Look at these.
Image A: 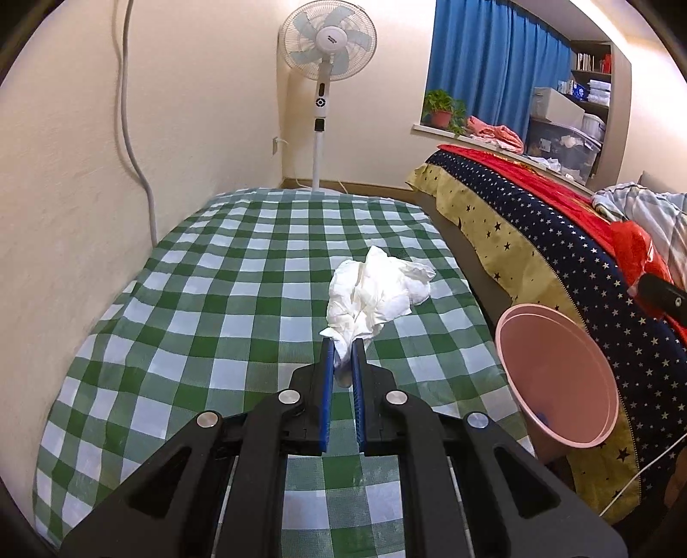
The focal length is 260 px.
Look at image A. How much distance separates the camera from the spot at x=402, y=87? 119.7 centimeters
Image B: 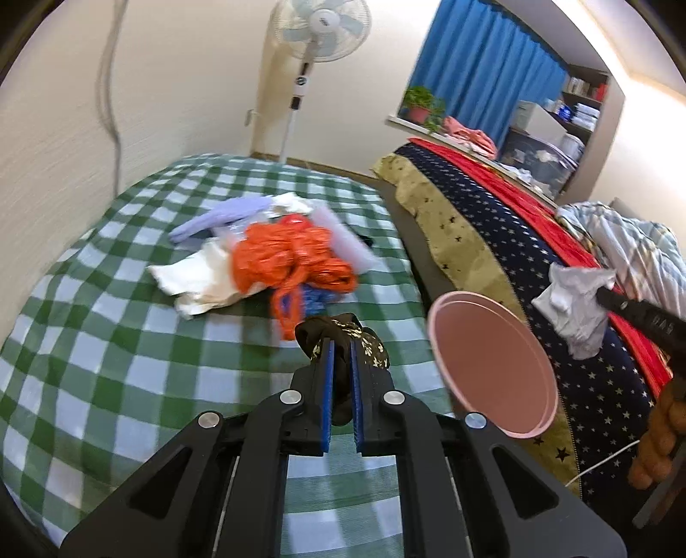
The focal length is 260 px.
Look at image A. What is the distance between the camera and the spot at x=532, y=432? 19.1 centimeters
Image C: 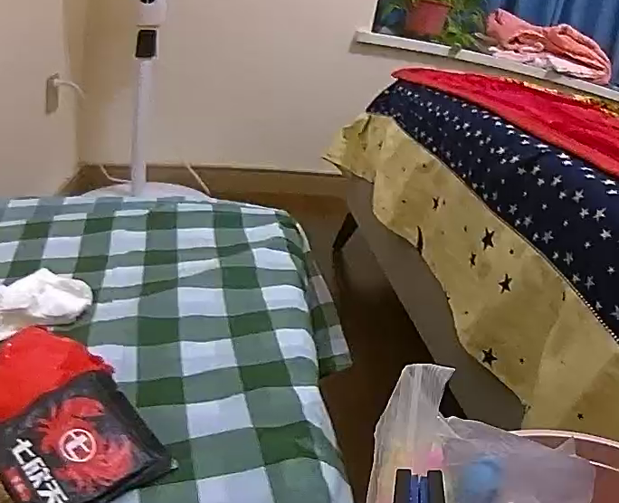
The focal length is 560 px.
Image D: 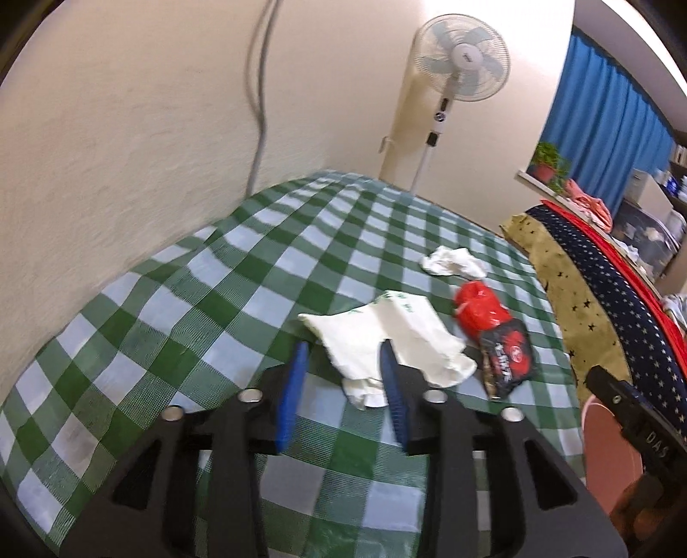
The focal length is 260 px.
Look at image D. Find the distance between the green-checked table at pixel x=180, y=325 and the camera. 14.7 centimeters
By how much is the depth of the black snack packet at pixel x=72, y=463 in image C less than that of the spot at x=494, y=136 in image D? 89.9 centimeters
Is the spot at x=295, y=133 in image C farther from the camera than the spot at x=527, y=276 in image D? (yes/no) yes
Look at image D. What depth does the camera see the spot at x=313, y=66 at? 29.5 centimeters
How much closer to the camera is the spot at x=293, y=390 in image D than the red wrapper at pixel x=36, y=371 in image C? 18.2 centimeters
